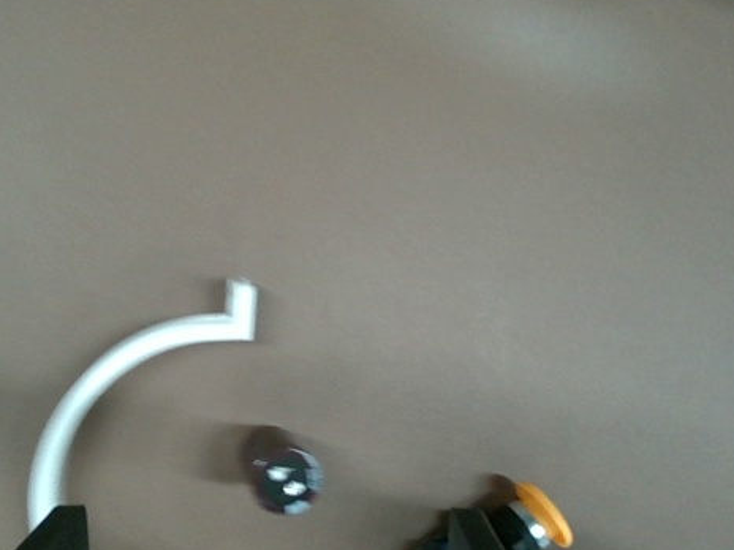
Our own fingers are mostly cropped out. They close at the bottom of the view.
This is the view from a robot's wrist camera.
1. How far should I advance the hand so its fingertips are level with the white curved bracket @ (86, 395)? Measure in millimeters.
about 96 mm
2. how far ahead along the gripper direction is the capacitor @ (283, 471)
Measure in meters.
about 0.092 m
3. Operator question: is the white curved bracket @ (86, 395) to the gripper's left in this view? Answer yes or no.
yes
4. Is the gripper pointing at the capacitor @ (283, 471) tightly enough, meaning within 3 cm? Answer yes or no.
yes
